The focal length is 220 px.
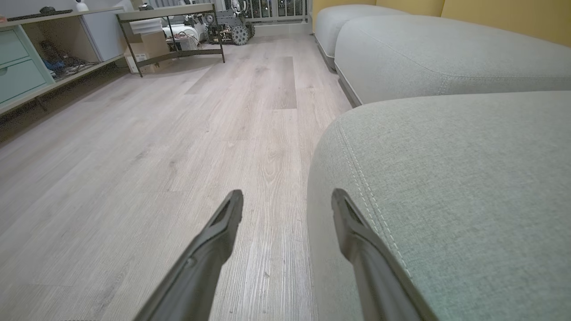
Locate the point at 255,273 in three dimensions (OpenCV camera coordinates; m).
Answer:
(-0.068, 0.263, 0.520)

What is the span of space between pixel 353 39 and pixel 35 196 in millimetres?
1490

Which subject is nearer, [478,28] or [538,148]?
[538,148]

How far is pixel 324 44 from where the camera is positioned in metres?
1.803

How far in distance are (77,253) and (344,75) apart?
4.398 feet

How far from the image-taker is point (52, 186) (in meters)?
0.825

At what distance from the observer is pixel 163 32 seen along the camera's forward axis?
2047 mm

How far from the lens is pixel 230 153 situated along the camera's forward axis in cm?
92.3

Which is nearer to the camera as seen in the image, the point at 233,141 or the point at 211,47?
the point at 233,141

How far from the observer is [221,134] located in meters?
1.055

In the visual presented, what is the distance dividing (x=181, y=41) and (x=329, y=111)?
84.17 inches

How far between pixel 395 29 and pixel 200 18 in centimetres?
299.6

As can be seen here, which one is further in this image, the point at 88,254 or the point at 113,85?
the point at 113,85

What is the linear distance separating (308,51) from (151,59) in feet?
4.881

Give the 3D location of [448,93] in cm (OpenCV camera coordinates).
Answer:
(36.9, -15.1, 50.1)

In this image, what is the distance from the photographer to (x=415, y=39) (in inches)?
28.42

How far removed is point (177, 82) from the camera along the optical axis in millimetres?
1735

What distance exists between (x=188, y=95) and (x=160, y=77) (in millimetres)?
624

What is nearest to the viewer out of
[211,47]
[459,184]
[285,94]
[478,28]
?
[459,184]

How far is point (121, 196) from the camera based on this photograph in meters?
0.752

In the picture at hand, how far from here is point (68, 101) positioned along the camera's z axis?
160.2cm

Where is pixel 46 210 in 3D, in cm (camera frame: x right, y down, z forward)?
(-80.1, 16.9, 72.2)

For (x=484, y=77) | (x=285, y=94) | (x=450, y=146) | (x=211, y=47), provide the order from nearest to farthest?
(x=450, y=146) → (x=484, y=77) → (x=285, y=94) → (x=211, y=47)
